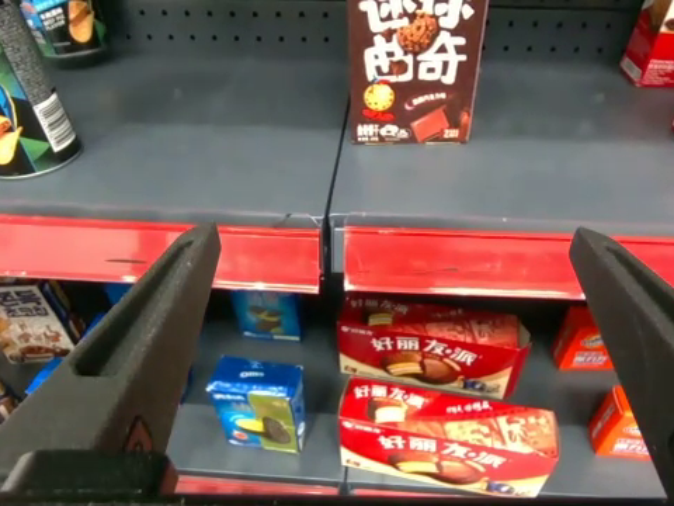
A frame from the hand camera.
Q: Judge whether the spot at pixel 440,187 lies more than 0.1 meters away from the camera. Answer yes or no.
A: yes
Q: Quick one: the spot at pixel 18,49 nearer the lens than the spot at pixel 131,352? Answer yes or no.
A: no
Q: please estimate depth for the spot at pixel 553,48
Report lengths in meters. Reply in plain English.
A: The spot at pixel 553,48 sits about 0.471 meters away.
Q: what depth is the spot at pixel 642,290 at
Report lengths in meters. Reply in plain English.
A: Approximately 0.092 meters.
